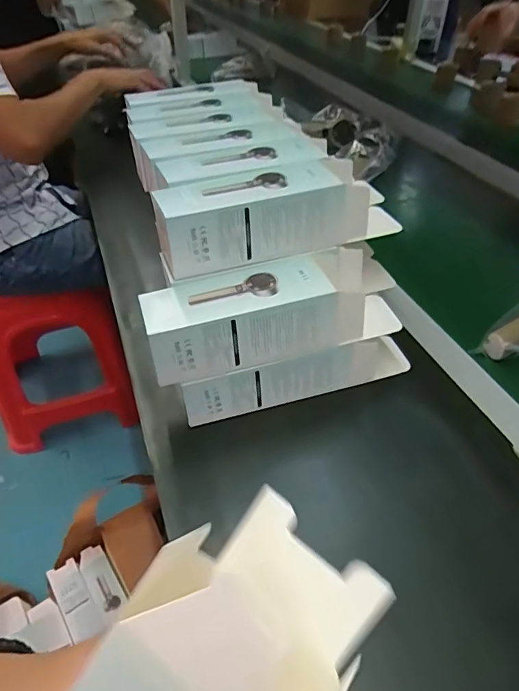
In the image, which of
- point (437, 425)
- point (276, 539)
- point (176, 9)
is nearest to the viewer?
point (276, 539)

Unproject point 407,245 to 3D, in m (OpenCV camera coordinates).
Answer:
(0.657, -0.444, 2.102)

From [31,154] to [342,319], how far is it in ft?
2.184

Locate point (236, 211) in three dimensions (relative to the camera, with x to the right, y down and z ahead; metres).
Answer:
(-0.019, -0.111, 0.393)

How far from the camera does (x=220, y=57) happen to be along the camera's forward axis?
1634mm

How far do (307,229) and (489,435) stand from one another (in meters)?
0.251

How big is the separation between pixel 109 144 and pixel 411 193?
4.225 ft

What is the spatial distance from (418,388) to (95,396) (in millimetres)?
1033

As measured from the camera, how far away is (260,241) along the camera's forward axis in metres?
0.421

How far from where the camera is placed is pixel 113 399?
1.330 m

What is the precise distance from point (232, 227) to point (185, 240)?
0.135ft

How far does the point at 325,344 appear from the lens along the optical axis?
431 mm

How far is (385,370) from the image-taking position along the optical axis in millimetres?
477

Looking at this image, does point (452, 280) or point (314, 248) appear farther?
point (452, 280)

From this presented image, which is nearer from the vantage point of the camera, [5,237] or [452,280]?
[5,237]

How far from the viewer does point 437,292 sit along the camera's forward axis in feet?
7.157

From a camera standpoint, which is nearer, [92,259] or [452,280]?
[92,259]

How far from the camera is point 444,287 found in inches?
84.65

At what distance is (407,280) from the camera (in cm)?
219.7

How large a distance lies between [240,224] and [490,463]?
299mm

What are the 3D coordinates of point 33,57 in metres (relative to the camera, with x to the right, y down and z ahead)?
(-0.516, -0.659, 1.087)

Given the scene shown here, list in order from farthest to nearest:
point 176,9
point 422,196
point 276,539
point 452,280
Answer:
1. point 452,280
2. point 422,196
3. point 176,9
4. point 276,539

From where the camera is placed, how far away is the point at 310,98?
148.7cm
